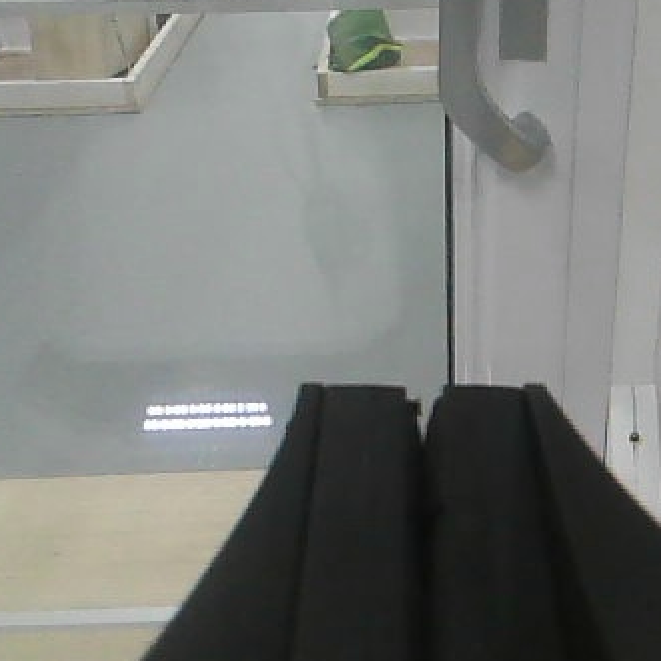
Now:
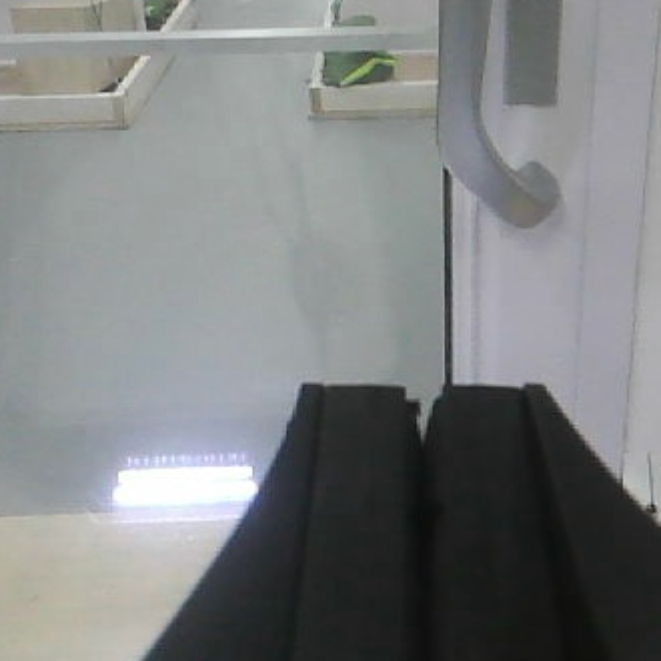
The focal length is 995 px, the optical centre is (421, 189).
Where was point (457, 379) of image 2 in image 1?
[460, 322]
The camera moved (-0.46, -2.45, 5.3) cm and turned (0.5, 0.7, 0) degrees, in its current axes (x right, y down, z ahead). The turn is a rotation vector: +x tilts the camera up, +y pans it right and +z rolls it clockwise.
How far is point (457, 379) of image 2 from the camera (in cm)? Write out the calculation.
In image 1: (460, 322)
Lens distortion: small
Without the rotation = (460, 322) rotated by (-0.5, -0.7, 0) degrees = (448, 331)
Parallax in y = 331 − 379 = -48 px
Pixels from centre = 331 − 189 = 142 px
Depth = (focal length × move down − pixels from centre × move ahead) ÷ parallax = (995 × (-2.45) − 142 × 5.3) ÷ (-48) = (-2437.75 − 752.6) ÷ (-48) = -3190.35 ÷ (-48) = 66.5 cm
